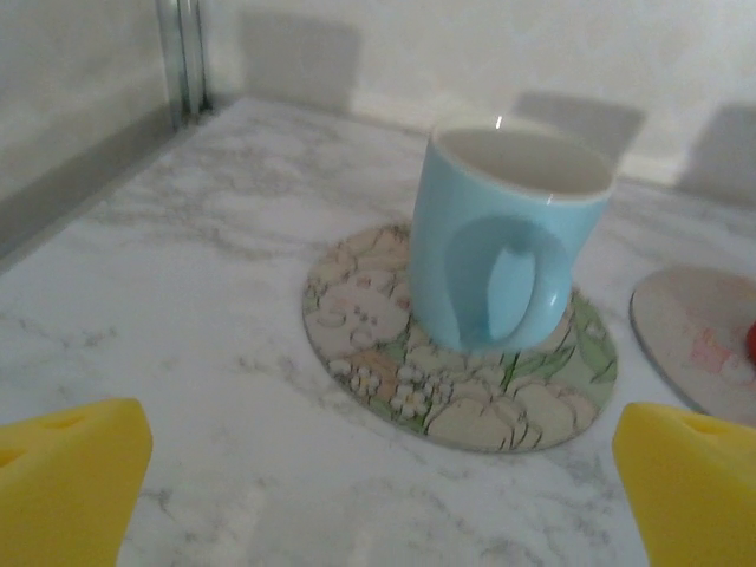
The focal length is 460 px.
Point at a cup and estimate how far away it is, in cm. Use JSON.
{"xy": [513, 195], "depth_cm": 16.9}
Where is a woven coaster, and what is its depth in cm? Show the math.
Pixel: (497, 402)
Endpoints: (306, 289), (604, 404)
Apparent size = sqrt((604 - 306)^2 + (404 - 289)^2) = 319 px
Physical size: about 17.0 cm
Distance from the camera = focal length * physical size / apparent size = 460 * 17.0 / 319 = 24.5 cm
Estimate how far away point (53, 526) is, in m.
0.07
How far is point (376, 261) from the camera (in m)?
0.30
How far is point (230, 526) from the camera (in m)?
0.17
